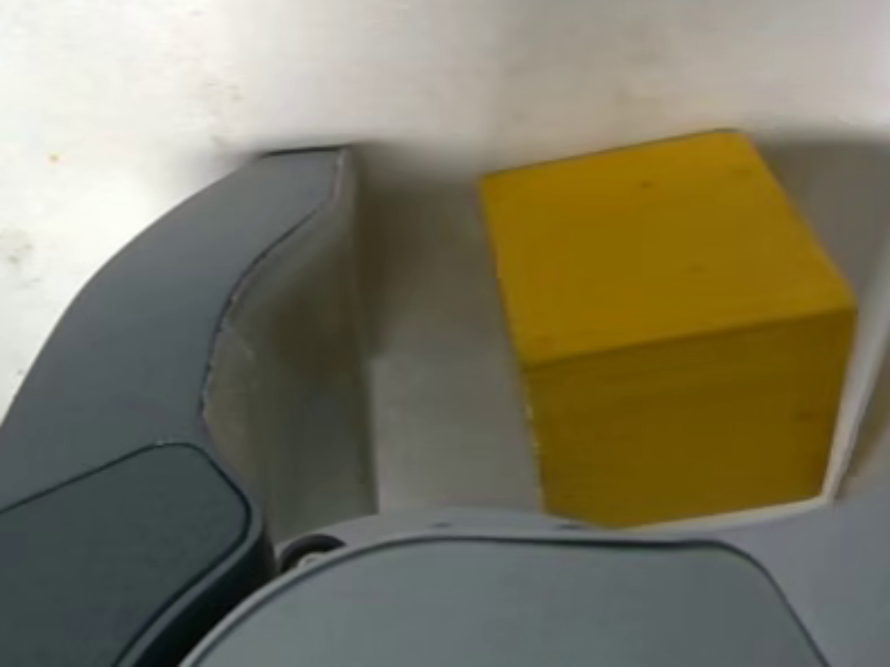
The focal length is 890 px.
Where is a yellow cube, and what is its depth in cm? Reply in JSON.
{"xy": [681, 315], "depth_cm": 10.7}
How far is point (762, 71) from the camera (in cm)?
12.8
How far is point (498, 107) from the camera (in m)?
0.130
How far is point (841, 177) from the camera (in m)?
0.140
